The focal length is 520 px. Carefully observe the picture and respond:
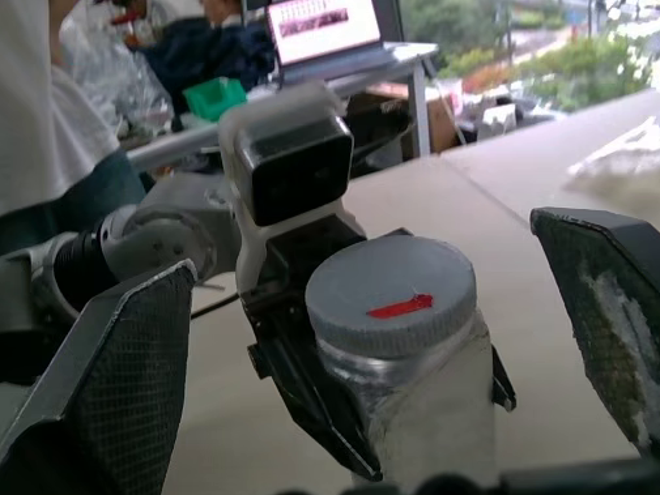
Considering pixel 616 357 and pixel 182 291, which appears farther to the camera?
pixel 182 291

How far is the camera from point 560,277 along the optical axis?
0.095 metres

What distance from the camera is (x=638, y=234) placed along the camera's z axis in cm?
7.5

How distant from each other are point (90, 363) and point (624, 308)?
73mm

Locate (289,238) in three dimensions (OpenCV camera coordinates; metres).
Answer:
(-0.017, -0.004, 0.221)

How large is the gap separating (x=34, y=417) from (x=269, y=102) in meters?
0.160

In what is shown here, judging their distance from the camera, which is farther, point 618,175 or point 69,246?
point 618,175

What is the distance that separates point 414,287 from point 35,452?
106 mm

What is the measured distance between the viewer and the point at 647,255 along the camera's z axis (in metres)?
0.071

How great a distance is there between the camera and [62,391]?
64 mm

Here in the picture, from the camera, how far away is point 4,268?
0.323m

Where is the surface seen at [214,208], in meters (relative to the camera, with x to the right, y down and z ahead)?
(-0.067, -0.023, 0.301)

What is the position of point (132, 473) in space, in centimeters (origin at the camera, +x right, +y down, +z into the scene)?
(-2.7, 3.1, 7.1)

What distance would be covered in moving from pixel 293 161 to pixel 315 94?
0.031 m

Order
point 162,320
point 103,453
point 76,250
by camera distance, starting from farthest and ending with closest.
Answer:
1. point 76,250
2. point 162,320
3. point 103,453

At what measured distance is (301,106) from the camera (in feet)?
0.650

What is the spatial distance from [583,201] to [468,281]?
41.5 cm

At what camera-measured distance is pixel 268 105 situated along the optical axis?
7.89 inches

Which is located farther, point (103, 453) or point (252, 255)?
point (252, 255)

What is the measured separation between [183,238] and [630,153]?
48.0 centimetres

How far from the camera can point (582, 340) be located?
0.088 meters

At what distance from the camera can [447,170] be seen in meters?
0.664

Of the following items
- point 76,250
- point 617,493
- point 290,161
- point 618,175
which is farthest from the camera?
point 618,175
